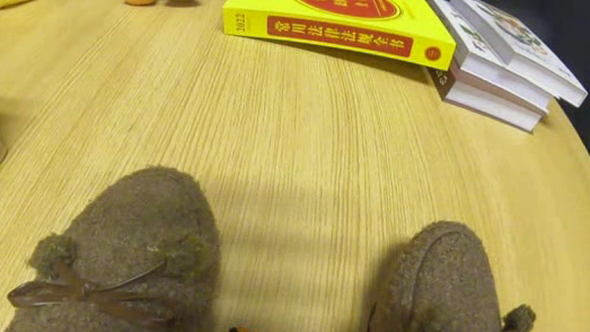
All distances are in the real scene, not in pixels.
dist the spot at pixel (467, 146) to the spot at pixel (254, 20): 0.27 m
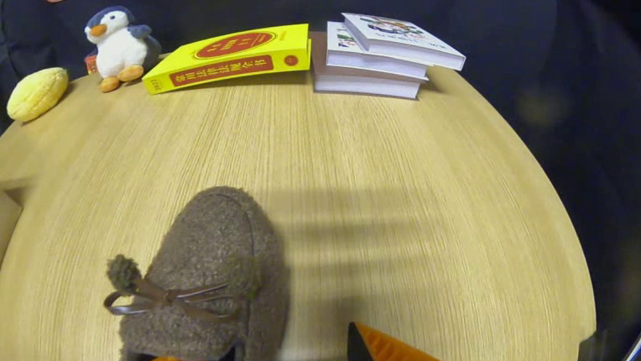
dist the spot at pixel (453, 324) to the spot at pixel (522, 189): 0.21 m
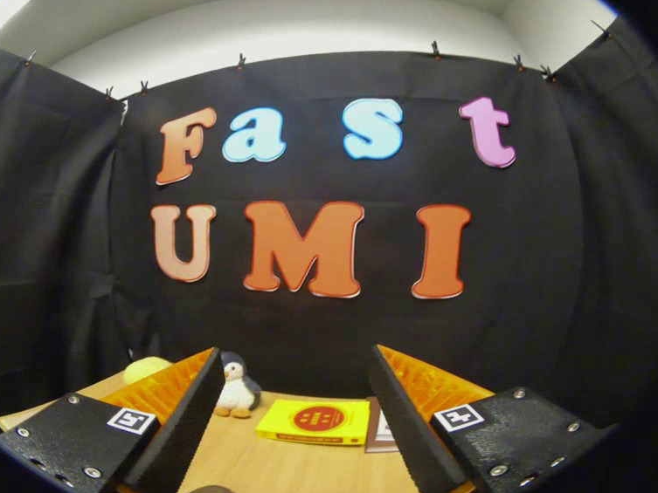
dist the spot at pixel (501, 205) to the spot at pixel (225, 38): 1.58 m
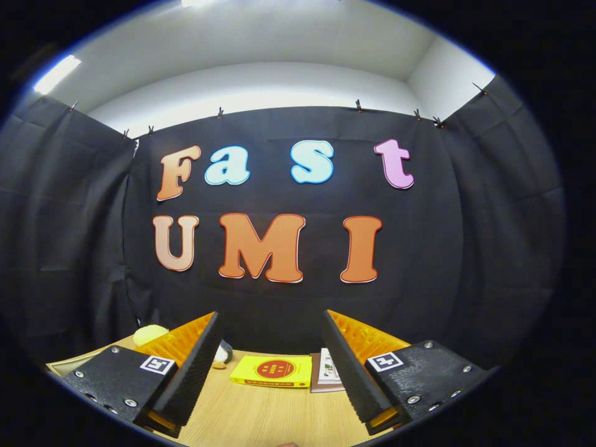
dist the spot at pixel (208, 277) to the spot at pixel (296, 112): 1.09 m
